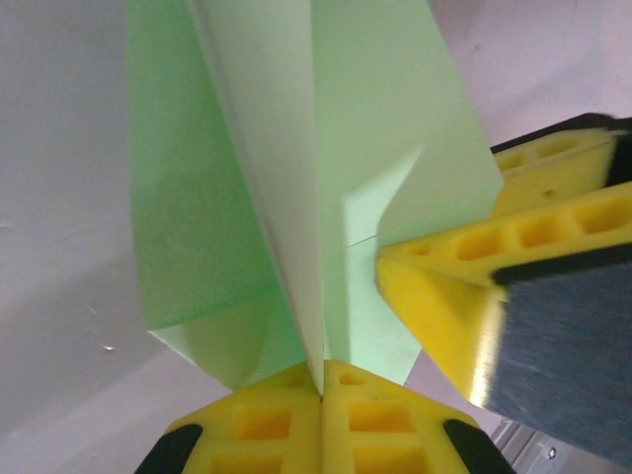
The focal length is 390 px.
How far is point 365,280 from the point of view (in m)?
0.10

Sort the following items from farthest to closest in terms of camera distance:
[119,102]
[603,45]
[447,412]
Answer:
[603,45] → [119,102] → [447,412]

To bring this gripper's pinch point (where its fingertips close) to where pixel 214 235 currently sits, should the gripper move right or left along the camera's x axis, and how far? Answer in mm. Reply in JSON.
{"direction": "left", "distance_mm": 28}

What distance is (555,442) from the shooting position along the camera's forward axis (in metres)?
0.32

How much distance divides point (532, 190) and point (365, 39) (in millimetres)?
58

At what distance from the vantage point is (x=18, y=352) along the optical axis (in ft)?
0.28

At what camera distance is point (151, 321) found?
10.0 cm

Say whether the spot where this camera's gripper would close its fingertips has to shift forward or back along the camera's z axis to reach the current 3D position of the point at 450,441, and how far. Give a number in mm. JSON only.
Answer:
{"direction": "back", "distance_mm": 36}

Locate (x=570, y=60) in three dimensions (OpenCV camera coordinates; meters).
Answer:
(0.138, -0.096, 0.209)

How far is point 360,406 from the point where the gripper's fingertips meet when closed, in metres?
0.02

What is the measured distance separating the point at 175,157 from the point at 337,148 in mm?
39

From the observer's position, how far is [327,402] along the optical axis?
70 mm

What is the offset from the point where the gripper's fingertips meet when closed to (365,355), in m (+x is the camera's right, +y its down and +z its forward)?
(0.013, 0.000, 0.020)

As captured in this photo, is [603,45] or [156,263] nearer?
[156,263]

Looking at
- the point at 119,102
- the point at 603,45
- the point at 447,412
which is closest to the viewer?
the point at 447,412

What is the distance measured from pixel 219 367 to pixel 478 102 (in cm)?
14.7

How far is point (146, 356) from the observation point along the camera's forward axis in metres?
0.10

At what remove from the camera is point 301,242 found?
0.09 m

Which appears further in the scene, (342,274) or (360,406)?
(342,274)

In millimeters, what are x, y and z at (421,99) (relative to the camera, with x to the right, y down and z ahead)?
(25, -32, 91)

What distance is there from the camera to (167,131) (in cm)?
9.2

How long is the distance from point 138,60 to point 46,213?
1.54 inches

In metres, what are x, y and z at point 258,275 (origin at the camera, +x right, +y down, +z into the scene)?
(-0.016, 0.010, 0.106)

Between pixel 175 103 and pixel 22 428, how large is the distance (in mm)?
82

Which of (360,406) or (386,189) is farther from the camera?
(386,189)

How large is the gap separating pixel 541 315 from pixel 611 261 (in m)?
0.01

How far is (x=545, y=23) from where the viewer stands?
186 mm
